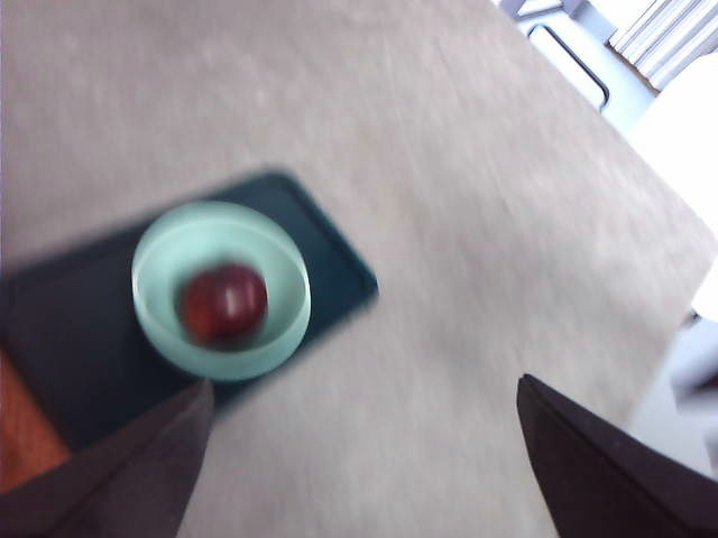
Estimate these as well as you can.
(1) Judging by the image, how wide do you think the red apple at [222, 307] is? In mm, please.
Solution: 62 mm
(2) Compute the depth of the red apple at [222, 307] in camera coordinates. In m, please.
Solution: 0.358 m
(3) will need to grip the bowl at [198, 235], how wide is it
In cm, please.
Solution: 12.1 cm
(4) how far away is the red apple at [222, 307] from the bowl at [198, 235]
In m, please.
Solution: 0.069 m
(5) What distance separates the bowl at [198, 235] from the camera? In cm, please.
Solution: 39.2 cm
